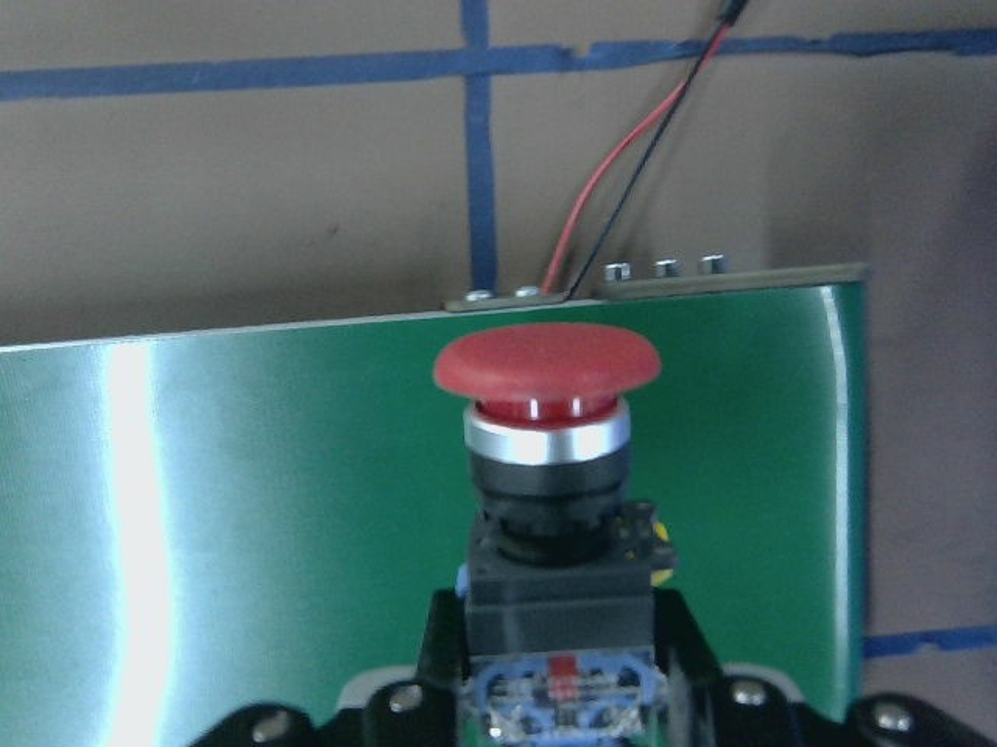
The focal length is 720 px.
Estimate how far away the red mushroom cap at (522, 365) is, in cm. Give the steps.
Actual size ≈ 4.3 cm
Opposite edges: (437, 362), (659, 372)
Size in the image = √((659 - 437)² + (372 - 362)²) = 222 px
Depth = focal length · actual size / size in the image = 720 · 4.3 / 222 = 13.9 cm
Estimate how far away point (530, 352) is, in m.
0.14
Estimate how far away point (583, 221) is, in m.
0.27
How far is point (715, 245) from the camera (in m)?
0.28
